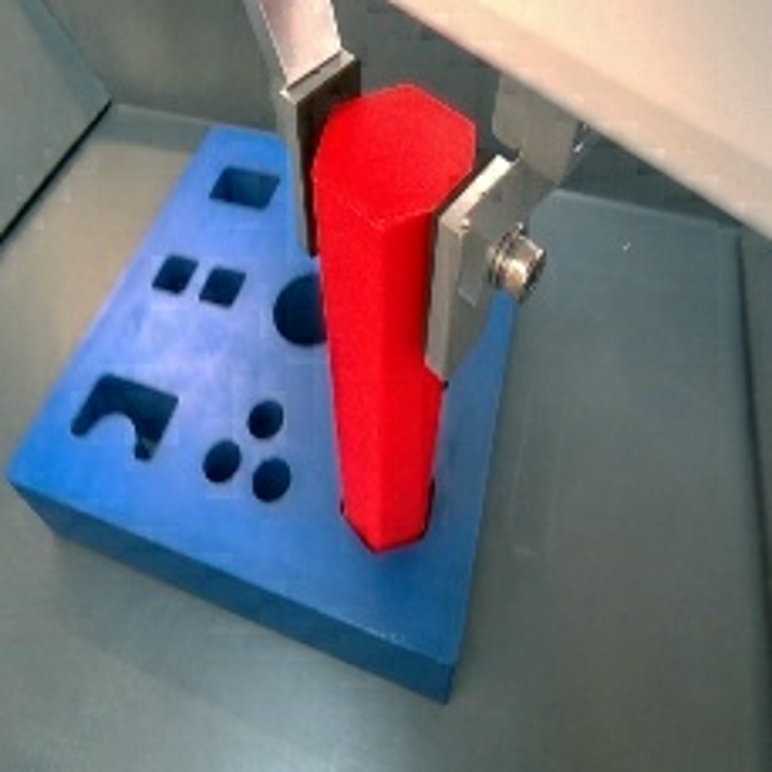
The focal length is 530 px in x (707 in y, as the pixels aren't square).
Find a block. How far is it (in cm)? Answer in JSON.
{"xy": [386, 163], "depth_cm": 11.0}
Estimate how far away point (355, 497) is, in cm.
19.3
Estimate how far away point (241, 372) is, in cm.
27.1
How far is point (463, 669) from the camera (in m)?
0.24
